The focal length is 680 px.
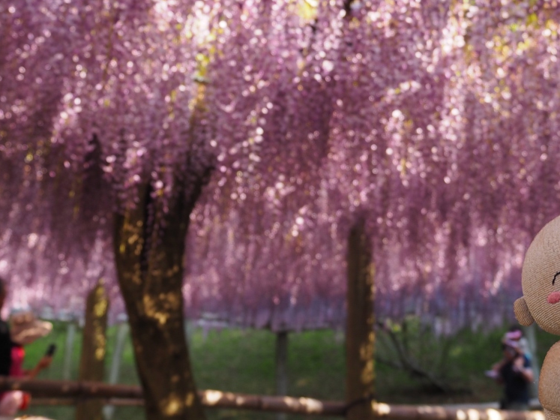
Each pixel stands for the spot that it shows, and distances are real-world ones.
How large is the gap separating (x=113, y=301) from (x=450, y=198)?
24.3 ft

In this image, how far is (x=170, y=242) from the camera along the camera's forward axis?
5222 millimetres

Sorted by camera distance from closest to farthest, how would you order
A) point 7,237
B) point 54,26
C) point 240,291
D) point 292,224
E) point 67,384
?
point 54,26
point 67,384
point 292,224
point 7,237
point 240,291

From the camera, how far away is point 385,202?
640 centimetres

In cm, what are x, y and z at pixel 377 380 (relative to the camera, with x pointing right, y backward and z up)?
(209, -1487, -363)

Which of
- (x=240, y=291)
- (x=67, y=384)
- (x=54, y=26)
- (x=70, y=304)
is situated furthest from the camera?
(x=70, y=304)

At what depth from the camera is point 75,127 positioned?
5.34 metres

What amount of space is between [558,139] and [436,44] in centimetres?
161

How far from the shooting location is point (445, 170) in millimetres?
6041

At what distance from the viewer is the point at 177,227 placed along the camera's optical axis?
5.28 metres

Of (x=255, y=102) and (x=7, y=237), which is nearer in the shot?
(x=255, y=102)

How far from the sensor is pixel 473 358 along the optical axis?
610 inches

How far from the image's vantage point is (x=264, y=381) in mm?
15930

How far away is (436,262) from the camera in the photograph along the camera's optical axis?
8.29m

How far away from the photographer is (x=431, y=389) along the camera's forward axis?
14052 millimetres

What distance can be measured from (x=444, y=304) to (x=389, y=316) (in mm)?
1093

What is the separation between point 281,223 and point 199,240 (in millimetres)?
1368

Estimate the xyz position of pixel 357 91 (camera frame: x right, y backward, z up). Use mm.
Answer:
(560, -4861, 861)

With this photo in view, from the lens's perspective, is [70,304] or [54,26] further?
[70,304]

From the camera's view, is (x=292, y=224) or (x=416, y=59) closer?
(x=416, y=59)

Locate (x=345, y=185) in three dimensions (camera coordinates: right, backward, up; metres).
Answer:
(0.61, -6.24, 0.23)

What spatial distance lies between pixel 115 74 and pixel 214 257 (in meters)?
4.54

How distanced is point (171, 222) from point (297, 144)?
1140 millimetres
